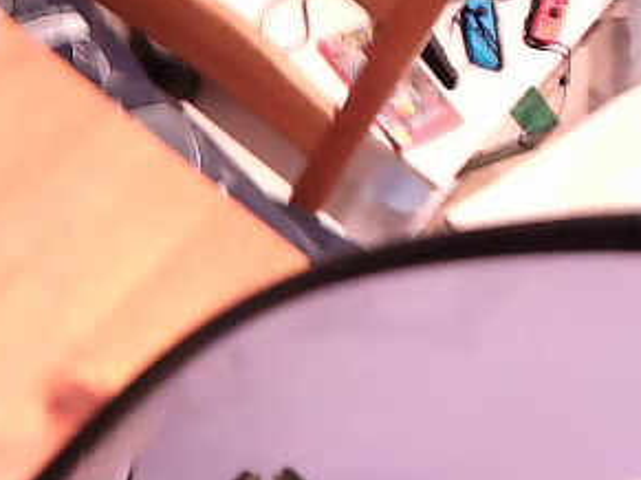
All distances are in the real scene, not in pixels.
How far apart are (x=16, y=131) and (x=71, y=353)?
0.467 ft

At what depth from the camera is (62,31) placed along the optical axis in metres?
0.706

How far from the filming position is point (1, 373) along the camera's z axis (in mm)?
475

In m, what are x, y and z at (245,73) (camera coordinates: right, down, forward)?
(-0.061, -0.136, 0.814)

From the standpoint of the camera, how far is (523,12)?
50.07 inches

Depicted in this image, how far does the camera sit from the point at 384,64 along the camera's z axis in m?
0.734

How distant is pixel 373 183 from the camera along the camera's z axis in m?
1.112

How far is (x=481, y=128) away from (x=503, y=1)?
22.1 cm

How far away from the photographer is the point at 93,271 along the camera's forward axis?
1.720ft

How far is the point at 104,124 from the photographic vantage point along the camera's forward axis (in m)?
0.579

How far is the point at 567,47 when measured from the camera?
1.270m

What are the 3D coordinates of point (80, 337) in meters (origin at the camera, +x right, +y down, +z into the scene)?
(-0.123, 0.050, 0.501)

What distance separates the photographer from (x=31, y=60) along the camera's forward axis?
58.5 centimetres

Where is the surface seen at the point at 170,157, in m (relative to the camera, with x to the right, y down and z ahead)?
(-0.088, -0.049, 0.583)
